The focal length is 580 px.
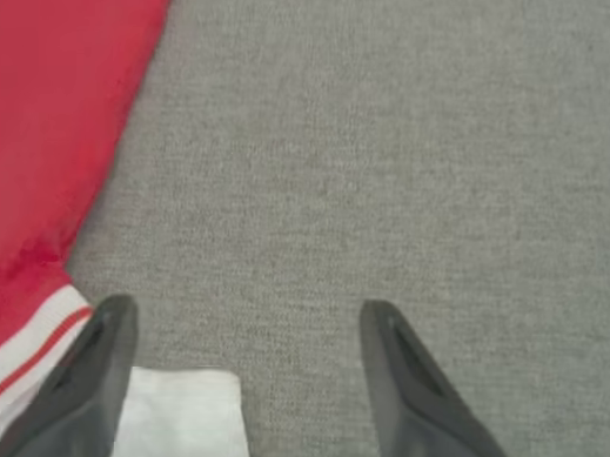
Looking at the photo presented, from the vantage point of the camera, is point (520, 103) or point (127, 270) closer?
point (127, 270)

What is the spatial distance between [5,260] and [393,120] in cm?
13.9

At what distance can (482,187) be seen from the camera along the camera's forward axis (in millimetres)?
198

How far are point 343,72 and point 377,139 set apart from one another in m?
0.03

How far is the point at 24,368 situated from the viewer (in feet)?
0.47

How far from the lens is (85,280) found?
18.0 centimetres

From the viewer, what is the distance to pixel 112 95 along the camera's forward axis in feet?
0.70

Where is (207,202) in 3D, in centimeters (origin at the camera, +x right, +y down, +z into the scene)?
(-3.3, -0.9, 19.4)

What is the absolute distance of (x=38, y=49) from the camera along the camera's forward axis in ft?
0.74

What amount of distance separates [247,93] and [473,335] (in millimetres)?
116

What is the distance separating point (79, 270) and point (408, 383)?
13.0 cm

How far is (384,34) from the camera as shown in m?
0.23

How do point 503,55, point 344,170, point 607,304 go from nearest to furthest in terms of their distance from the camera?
point 607,304
point 344,170
point 503,55

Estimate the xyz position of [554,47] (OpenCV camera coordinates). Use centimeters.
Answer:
(9.1, -6.7, 23.0)

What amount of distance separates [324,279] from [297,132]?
0.187 ft

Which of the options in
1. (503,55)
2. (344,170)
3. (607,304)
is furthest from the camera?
(503,55)

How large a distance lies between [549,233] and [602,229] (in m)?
0.02

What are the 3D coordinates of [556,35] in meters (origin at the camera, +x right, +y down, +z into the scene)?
(0.093, -0.072, 0.234)

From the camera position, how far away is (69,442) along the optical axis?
7.0 cm

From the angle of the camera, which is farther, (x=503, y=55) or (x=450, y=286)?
(x=503, y=55)

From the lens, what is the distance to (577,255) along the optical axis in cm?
18.7

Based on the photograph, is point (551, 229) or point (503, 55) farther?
point (503, 55)

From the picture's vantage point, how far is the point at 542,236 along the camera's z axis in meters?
0.19
